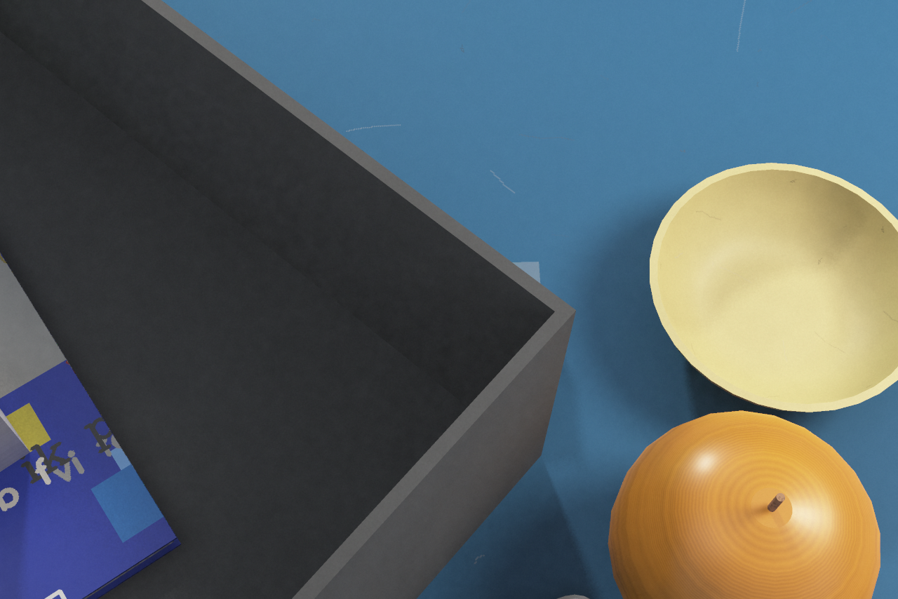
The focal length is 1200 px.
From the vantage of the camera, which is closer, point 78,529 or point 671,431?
point 671,431

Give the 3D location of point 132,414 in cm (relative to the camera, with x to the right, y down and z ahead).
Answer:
(-11.6, 4.2, 43.7)

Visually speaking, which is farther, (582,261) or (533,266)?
(582,261)

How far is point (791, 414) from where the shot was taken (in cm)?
44.3

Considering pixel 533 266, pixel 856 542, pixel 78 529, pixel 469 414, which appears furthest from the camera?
pixel 533 266

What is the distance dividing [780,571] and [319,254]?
19.3 cm

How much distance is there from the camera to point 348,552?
0.297 metres

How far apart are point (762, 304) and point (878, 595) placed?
11.4cm

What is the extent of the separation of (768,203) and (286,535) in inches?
8.76

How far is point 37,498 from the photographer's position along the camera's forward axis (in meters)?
0.413

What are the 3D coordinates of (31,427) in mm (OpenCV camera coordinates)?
(-148, 45, 425)

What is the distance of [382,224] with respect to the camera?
0.369 meters

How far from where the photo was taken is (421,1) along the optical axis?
52.9 centimetres

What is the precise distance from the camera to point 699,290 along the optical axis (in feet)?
1.510

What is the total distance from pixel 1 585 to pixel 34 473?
3.9 centimetres

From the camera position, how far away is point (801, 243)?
468 mm

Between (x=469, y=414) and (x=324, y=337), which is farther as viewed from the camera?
(x=324, y=337)

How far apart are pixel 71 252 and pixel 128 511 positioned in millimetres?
113

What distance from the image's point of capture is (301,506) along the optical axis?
42.2 centimetres

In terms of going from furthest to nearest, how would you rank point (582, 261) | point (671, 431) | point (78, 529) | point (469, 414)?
point (582, 261)
point (78, 529)
point (671, 431)
point (469, 414)

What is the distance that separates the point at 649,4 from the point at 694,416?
194 mm

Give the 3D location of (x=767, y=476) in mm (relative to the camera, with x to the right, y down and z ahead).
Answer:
(94, 52, 352)

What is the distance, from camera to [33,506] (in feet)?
1.352
